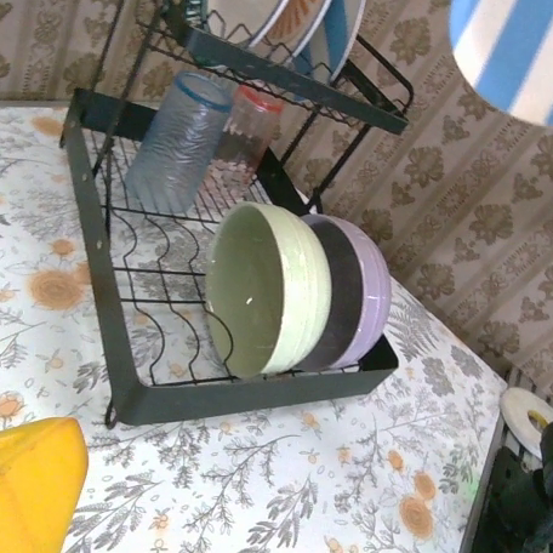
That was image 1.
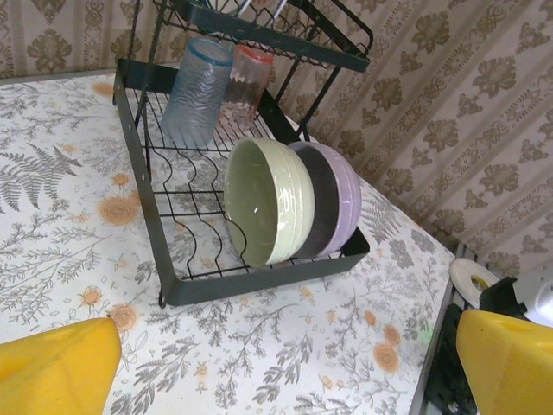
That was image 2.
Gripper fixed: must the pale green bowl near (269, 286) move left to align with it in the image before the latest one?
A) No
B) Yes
A
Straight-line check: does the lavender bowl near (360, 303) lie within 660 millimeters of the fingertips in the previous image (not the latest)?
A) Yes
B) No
A
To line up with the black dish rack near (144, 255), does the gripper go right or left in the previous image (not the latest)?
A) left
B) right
A
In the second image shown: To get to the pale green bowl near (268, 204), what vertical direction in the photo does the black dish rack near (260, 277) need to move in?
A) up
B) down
A
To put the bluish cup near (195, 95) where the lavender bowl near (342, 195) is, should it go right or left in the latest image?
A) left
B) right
B
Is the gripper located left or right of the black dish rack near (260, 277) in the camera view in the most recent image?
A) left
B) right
B
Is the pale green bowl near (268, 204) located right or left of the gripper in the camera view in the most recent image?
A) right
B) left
B
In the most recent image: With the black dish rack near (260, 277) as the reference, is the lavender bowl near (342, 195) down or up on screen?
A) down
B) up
B
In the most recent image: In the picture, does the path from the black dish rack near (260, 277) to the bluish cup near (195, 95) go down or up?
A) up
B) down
A
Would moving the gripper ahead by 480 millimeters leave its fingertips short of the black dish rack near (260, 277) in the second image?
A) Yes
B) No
B
